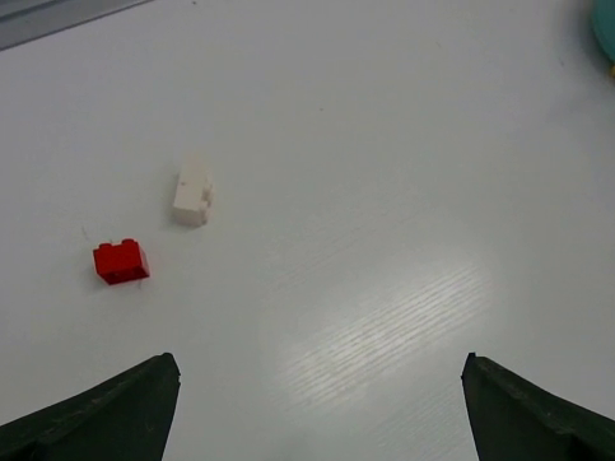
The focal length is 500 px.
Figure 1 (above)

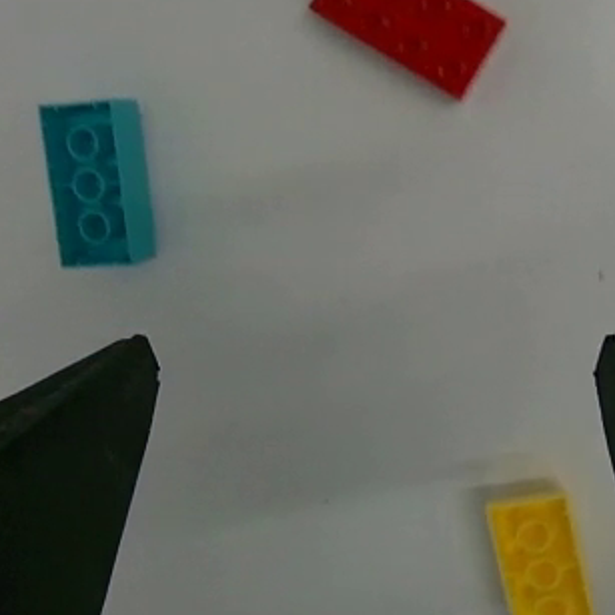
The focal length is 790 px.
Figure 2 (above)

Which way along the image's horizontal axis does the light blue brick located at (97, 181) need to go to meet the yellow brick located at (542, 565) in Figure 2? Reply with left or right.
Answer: right
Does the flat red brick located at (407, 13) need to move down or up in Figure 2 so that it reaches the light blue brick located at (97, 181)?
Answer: down
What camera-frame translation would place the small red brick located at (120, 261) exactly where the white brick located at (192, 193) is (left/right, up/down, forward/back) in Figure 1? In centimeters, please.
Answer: 4.6 centimetres to the right / 5.4 centimetres up / 2.2 centimetres forward
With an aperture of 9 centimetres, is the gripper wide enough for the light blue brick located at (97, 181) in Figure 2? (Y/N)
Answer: Y
